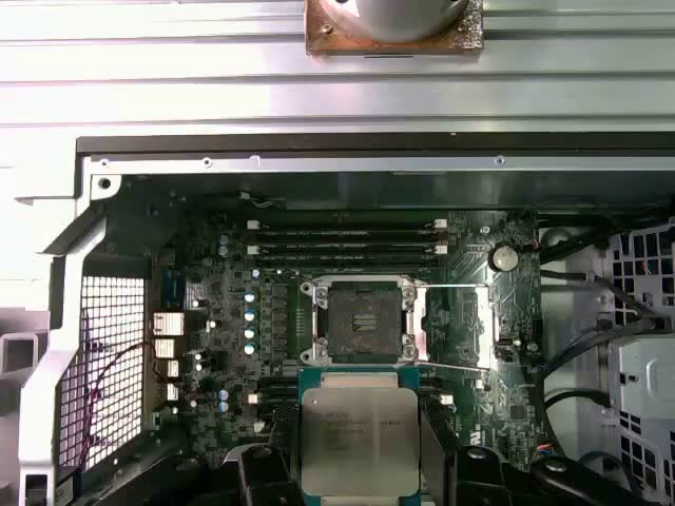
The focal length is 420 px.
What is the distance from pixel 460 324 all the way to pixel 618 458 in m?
0.169

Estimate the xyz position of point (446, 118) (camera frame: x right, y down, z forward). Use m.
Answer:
(0.097, -0.121, 0.362)

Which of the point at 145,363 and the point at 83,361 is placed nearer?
the point at 83,361

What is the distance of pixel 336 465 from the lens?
15.0 centimetres

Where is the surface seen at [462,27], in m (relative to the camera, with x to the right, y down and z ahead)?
(0.110, -0.199, 0.359)

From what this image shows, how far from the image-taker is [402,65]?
36.7 centimetres

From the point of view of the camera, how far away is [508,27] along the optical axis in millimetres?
366

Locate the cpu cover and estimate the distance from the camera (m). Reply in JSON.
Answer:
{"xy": [427, 323], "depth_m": 0.337}

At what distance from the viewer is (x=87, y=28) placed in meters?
0.375

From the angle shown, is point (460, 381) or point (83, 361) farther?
point (460, 381)

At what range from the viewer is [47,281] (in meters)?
0.212

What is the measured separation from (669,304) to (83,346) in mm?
374

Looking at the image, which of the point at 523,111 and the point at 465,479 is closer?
the point at 465,479

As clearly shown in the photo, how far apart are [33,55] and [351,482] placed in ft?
1.456

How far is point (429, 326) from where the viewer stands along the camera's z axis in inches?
13.27

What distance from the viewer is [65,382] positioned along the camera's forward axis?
209 millimetres

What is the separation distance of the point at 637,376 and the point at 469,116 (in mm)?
234

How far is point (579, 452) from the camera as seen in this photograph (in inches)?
13.41
